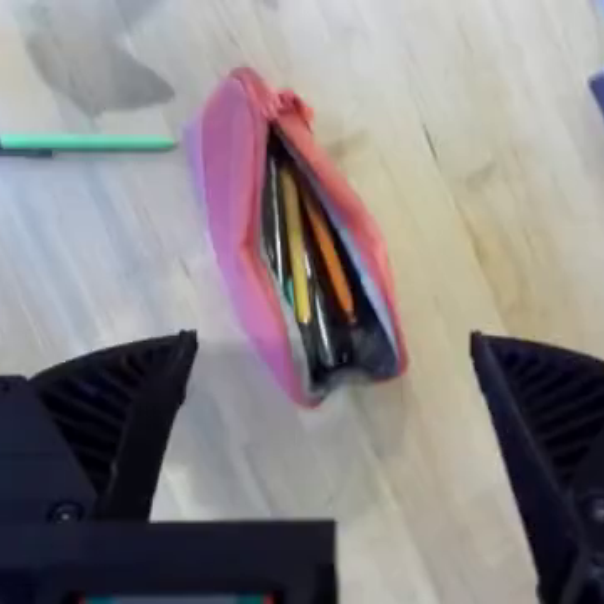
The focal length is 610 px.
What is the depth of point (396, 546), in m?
0.48
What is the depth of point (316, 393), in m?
0.40
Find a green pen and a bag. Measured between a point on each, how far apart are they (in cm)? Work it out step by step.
Green pen: pixel (15, 145), depth ~ 41.4 cm
Bag: pixel (292, 227), depth ~ 42.3 cm
Gap in the image plane ~ 19.4 cm
Depth gap = 42.3 - 41.4 = 0.9 cm
Straight-line distance = sqrt(gap in the image plane**2 + depth gap**2) = sqrt(19.4**2 + 0.9**2) = 19.4 cm
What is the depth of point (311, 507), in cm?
46.3
